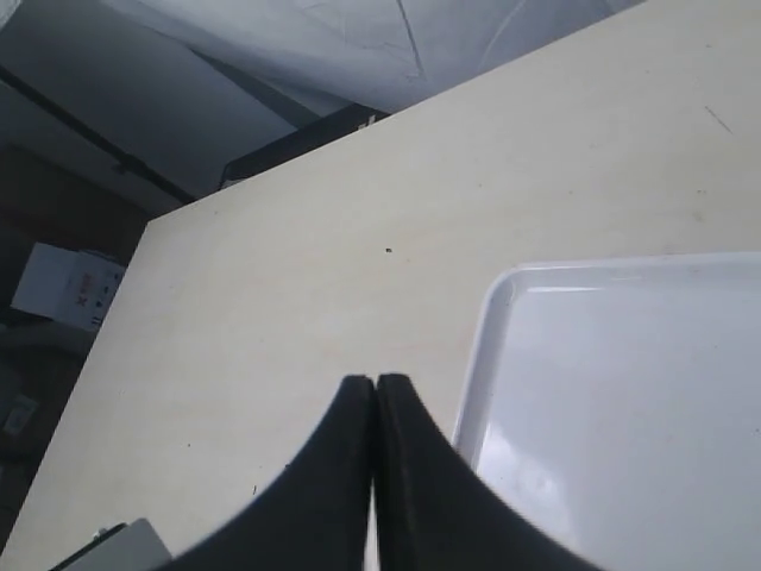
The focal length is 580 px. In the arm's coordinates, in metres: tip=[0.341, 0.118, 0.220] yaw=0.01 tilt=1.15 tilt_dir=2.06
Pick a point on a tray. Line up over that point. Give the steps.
Tray: at (609, 421)
Where the gripper would land: (747, 546)
Error right in the picture ≈ -0.051 m
Error up in the picture ≈ 0.069 m
Picture right, in the arm's axes = (cos(yaw), sin(yaw)) = (cos(0.01), sin(0.01)) = (1.000, 0.010)
Picture up, in the arm's axes = (-sin(yaw), cos(yaw)) = (-0.010, 1.000)
Move = error right · picture right + error up · picture up = -0.051 · (1.000, 0.010) + 0.069 · (-0.010, 1.000) = (-0.052, 0.068) m
Goal = tip + move = (0.341, 0.118) + (-0.052, 0.068) = (0.289, 0.186) m
Distance to move = √((-0.052)² + 0.068²) = 0.086 m
Lined up to begin with (within 0.02 m)? 0.086 ≥ 0.02, so no
